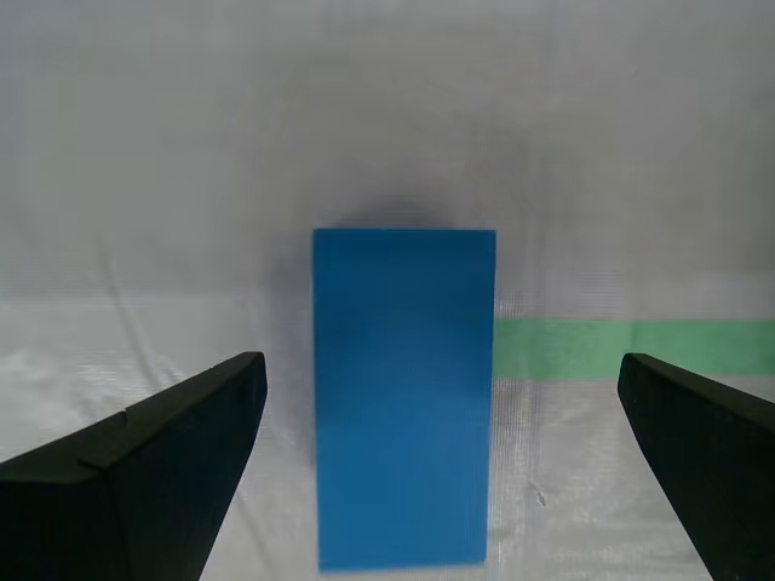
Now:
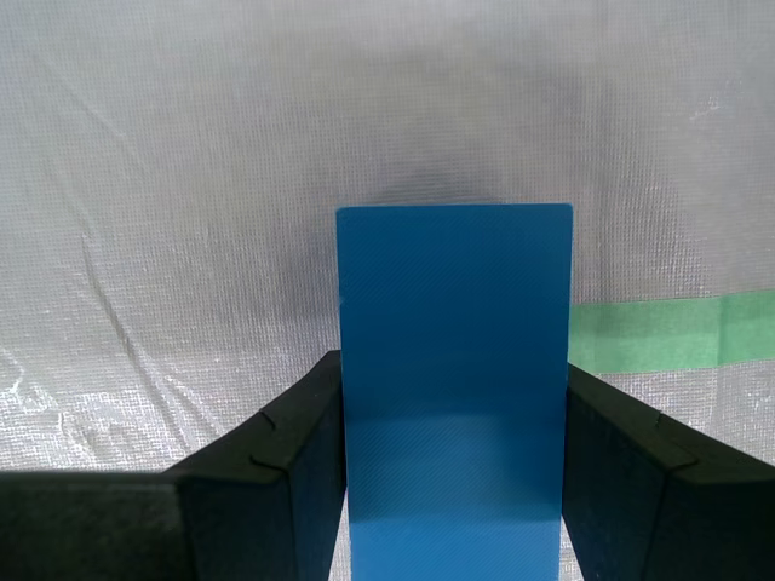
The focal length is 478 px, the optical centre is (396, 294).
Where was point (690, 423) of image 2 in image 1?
[603, 426]
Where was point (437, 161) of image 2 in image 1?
[409, 190]
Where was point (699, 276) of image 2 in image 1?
[616, 303]
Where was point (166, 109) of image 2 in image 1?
[182, 124]
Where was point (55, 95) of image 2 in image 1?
[86, 102]
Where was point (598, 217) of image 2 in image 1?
[538, 248]
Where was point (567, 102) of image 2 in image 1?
[519, 152]
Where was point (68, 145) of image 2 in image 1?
[93, 146]
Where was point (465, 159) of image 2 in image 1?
[432, 190]
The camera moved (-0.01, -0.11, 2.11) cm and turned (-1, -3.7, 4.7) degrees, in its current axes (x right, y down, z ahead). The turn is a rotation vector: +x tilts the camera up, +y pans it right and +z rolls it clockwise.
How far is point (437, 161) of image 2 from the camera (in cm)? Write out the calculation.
Match in image 1: (409, 190)
Lens distortion: small
With the camera's turn undone = (409, 190) rotated by (1, 3.7, -4.7) degrees = (431, 179)
Shift in y = 179 − 161 = 18 px
Pixels from centre = 179 − 294 = -115 px
Depth = (focal length × move down − pixels from centre × move ahead) / shift = (478 × (-0.11) − (-115) × 2.11) / 18 = (-52.58 − (-242.65)) / 18 = 190.07 / 18 = 10.6 cm
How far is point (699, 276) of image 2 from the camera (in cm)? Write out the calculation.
Match in image 1: (616, 303)
Lens distortion: small
With the camera's turn undone = (616, 303) rotated by (1, 3.7, -4.7) degrees = (654, 275)
Shift in x = 654 − 699 = -45 px
Pixels from centre = 654 − 396 = 258 px
Depth = (focal length × move right − pixels from centre × move ahead) / shift = (478 × (-0.01) − 258 × 2.11) / (-45) = (-4.78 − 544.38) / (-45) = -549.16 / (-45) = 12.2 cm
